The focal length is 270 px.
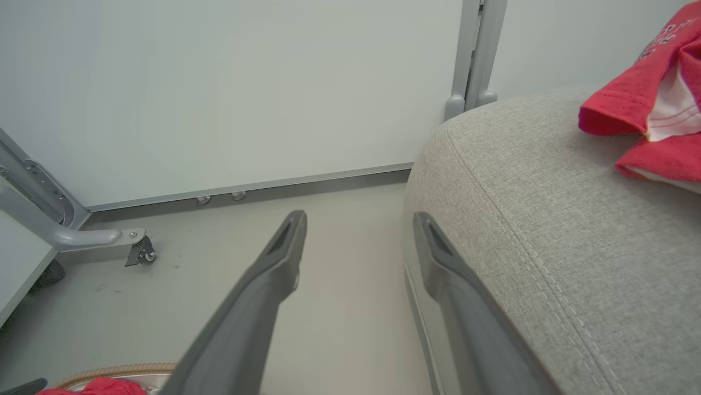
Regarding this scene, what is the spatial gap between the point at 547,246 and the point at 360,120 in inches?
18.23

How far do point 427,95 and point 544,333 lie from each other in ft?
1.625

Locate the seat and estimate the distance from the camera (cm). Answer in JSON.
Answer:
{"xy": [519, 219], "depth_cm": 19.1}

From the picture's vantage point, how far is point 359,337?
1.485ft

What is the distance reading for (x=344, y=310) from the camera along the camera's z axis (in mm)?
489

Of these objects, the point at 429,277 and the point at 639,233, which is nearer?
the point at 429,277

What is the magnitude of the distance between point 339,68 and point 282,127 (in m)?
0.168

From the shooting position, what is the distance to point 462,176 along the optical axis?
0.247m

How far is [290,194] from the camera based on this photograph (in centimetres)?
73.7

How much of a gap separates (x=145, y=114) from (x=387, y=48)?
492 millimetres

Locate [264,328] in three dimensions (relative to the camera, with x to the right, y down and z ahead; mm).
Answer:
(-23, 35, 70)

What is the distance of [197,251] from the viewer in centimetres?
62.6

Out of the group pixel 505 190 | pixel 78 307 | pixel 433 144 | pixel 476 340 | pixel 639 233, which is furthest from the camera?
pixel 78 307

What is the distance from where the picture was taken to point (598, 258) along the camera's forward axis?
151 millimetres

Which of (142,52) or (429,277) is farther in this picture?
(142,52)

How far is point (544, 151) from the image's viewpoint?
0.215 metres

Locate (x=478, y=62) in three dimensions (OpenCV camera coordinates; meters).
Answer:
(0.249, -0.262, 0.517)

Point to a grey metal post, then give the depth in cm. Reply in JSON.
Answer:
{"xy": [464, 55], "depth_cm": 50.4}

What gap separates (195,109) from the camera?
528mm
